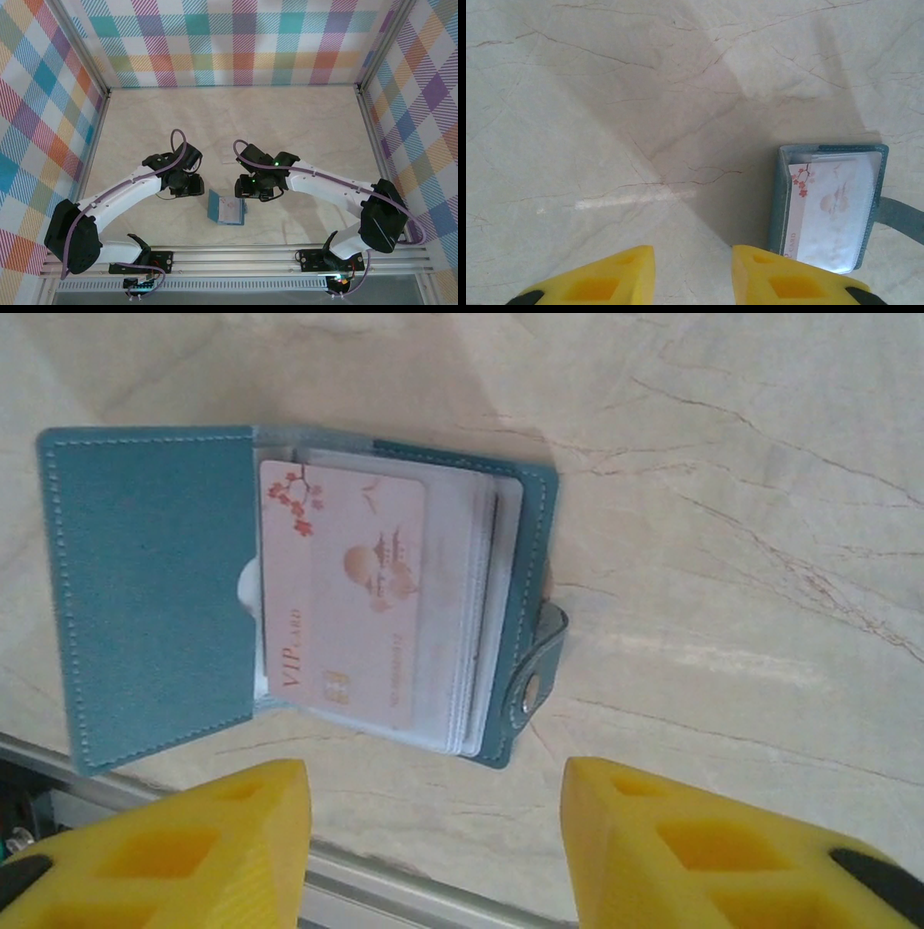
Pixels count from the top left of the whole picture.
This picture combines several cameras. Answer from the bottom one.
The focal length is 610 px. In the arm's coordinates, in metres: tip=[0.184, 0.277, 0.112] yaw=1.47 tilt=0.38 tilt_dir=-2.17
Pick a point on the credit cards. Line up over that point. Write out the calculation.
Credit cards: pixel (347, 598)
Where the gripper would land: (540, 593)
Error right in the picture: about -0.060 m
Error up in the picture: about -0.005 m
Picture right, in the arm's axes = (cos(yaw), sin(yaw)) = (cos(1.47), sin(1.47)) = (0.101, 0.995)
Picture up, in the arm's axes = (-sin(yaw), cos(yaw)) = (-0.995, 0.101)
Move = error right * picture right + error up * picture up = -0.060 * (0.101, 0.995) + (-0.005) * (-0.995, 0.101) = (-0.001, -0.060) m
New position = tip + move = (0.184, 0.277) + (-0.001, -0.060) = (0.183, 0.217) m
Length of the move = sqrt((-0.001)^2 + (-0.060)^2) = 0.060 m
Lined up before moving (within 0.02 m)? 0.060 >= 0.02, so no
